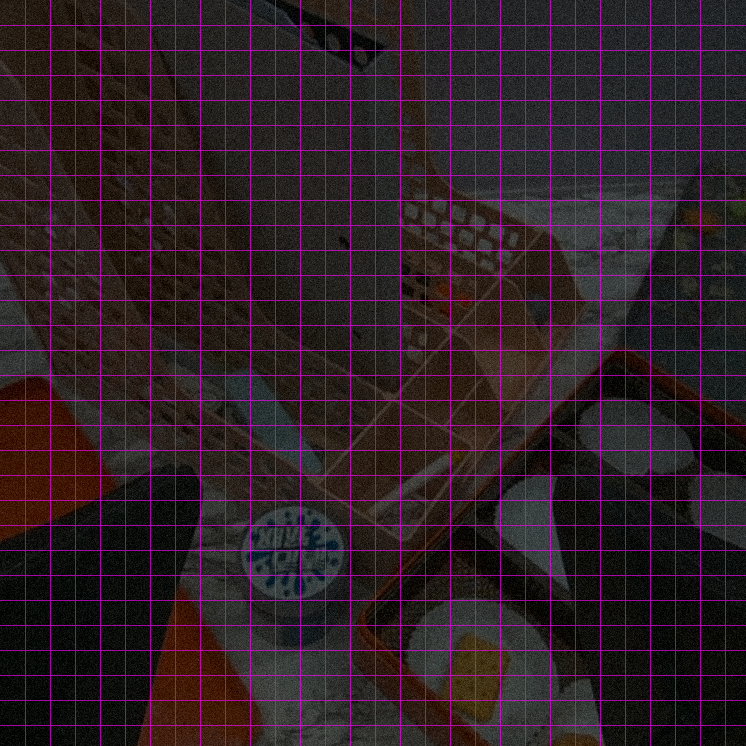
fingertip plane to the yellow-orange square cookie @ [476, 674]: 42 mm
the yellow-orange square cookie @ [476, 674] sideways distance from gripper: right: 52 mm
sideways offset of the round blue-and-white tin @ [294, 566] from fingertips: left: 54 mm
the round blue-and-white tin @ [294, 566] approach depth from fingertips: 81 mm
